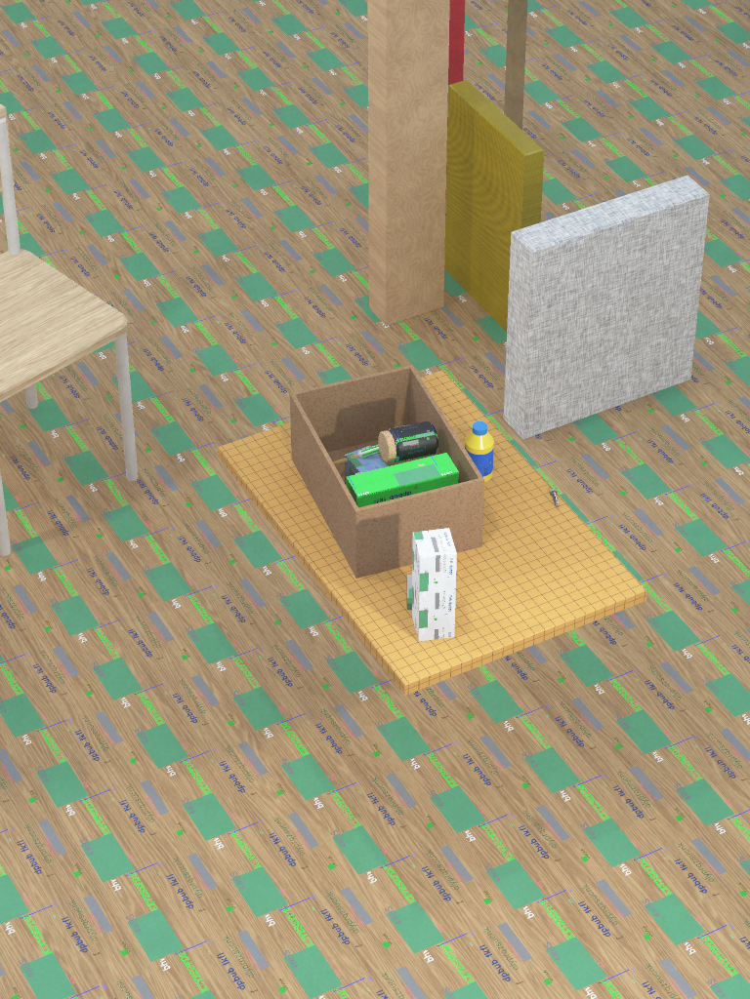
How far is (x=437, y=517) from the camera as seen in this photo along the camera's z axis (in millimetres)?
4820

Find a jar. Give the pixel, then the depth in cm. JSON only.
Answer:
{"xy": [408, 442], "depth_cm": 490.6}

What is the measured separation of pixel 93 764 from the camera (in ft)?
17.418

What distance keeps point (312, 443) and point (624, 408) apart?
147.8 centimetres

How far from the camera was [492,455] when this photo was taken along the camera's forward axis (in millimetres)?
5033

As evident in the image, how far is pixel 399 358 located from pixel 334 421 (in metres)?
1.299

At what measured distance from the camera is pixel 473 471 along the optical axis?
15.849ft

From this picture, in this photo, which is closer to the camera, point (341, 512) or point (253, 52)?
point (341, 512)

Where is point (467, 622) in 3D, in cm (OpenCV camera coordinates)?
(17.3, 23.2, 475.3)

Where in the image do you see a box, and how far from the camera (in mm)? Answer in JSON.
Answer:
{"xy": [434, 584], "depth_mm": 4626}

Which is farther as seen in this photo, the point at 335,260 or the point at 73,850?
the point at 335,260

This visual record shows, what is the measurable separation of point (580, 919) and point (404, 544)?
83.4cm

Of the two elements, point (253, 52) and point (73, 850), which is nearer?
point (73, 850)

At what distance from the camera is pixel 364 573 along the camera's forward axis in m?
4.845

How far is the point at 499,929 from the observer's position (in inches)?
195.81

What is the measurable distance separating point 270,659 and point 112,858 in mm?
644

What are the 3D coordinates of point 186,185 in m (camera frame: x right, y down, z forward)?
(-0.517, -0.860, 6.943)

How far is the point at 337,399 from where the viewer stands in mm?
5048

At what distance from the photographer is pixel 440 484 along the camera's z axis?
4.856 meters
